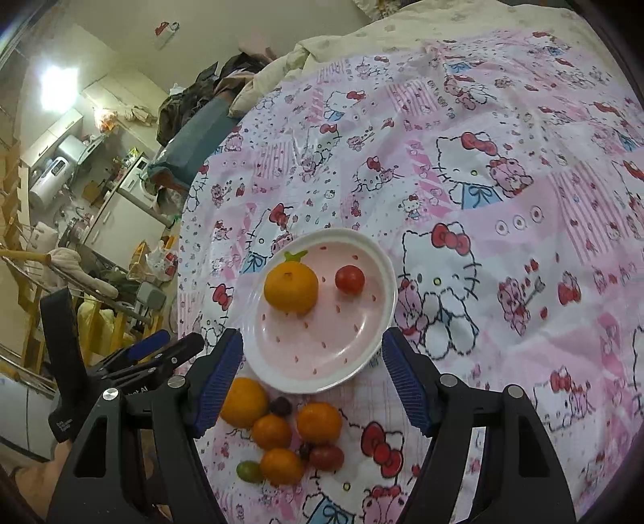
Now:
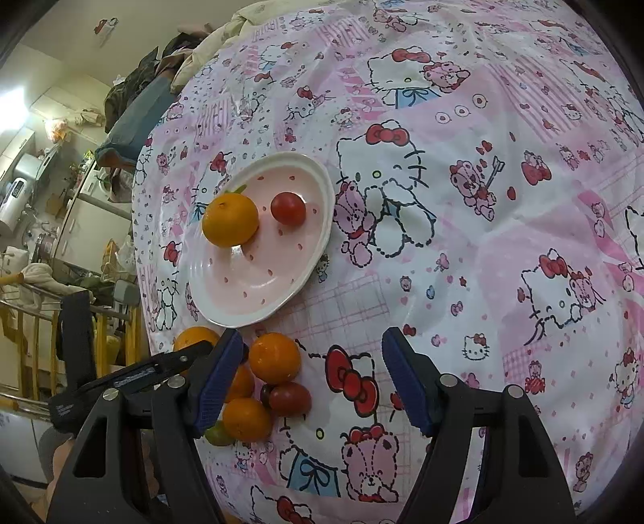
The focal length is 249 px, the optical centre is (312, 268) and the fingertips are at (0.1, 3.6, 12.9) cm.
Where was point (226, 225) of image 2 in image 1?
[289, 296]
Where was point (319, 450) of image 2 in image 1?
[343, 498]
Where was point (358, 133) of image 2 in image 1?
[424, 229]
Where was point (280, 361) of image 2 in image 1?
[324, 426]
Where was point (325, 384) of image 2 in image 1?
[358, 449]
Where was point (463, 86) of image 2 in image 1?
[524, 194]
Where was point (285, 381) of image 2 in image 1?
[326, 444]
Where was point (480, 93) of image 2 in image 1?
[539, 206]
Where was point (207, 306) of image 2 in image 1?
[257, 361]
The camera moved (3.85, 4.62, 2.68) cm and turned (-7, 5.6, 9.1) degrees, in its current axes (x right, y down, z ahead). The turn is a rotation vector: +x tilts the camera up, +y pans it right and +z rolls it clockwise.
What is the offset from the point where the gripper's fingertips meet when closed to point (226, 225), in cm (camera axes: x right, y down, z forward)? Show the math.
Same point in image 1: (289, 296)
Lens distortion: small
Corrected for the turn = (289, 296) rotated by (7, -5.6, -9.1) degrees = (267, 271)
Shift in y = 271 − 225 = 46 px
Pixels from centre = 271 − 268 = 3 px
Depth = (focal length × move down − pixels from centre × move ahead) ÷ shift = (249 × 4.62 − 3 × 2.68) ÷ 46 = (1150.38 − 8.04) ÷ 46 = 1142.34 ÷ 46 = 24.8 cm
Right of the camera ≈ -9.1 cm
Down from the camera ≈ -4.5 cm
From the fingertips = (right, down, depth) − fingertips = (-9.1, -4.5, 24.8) − (0.1, 3.6, 12.9) = (-9.2, -8.1, 11.9) cm
If I closed now, would that point be between the fingertips? no
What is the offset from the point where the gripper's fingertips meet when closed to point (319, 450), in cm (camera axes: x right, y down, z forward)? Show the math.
Same point in image 1: (343, 498)
Lens distortion: too large to triangulate
Depth ≈ 15.4 cm
Right of the camera ≈ 0.5 cm
Down from the camera ≈ 13.9 cm
From the fingertips = (right, down, depth) − fingertips = (0.5, 13.9, 15.4) − (0.1, 3.6, 12.9) = (0.4, 10.3, 2.5) cm
If I closed now, would that point be between the fingertips? no
